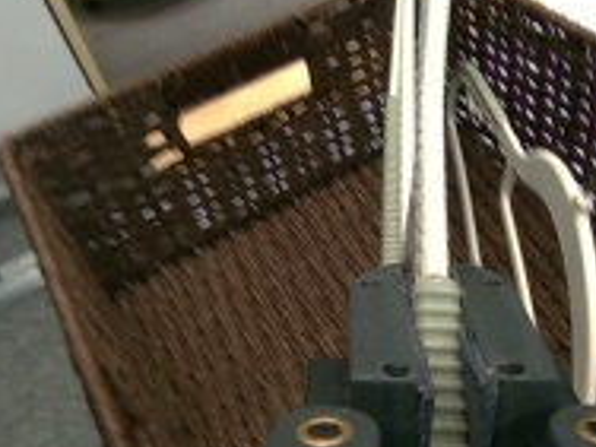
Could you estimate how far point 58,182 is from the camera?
36.2 centimetres

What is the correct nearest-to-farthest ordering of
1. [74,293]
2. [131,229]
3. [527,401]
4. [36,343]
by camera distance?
[527,401] → [74,293] → [131,229] → [36,343]

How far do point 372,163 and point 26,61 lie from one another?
1.147 meters

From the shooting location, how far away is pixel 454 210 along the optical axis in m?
0.409

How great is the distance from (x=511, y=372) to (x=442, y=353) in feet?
0.047

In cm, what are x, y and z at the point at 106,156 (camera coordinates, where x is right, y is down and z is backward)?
(-9.8, -3.4, -36.8)

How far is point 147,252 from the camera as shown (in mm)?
417

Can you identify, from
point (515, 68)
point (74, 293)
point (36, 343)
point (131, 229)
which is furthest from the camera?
point (36, 343)

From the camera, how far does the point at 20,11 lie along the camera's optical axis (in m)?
1.353

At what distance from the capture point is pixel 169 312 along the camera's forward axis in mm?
403

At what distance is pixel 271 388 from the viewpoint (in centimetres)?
35.6

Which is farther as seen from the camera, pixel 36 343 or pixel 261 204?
pixel 36 343

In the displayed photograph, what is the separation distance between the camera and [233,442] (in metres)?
0.339

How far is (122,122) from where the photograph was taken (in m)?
0.362

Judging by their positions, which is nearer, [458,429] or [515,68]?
[458,429]

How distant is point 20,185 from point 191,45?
4.959 ft

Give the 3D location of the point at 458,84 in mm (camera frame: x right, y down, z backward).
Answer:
(99, -85, -424)

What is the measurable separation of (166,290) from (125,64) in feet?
4.743

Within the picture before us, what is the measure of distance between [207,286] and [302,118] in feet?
0.375

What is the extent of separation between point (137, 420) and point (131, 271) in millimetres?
155

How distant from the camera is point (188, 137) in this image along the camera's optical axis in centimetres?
39.2

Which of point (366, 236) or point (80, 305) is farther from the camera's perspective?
point (366, 236)

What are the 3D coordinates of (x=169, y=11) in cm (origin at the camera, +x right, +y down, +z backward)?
(-33.0, -55.2, -188.7)
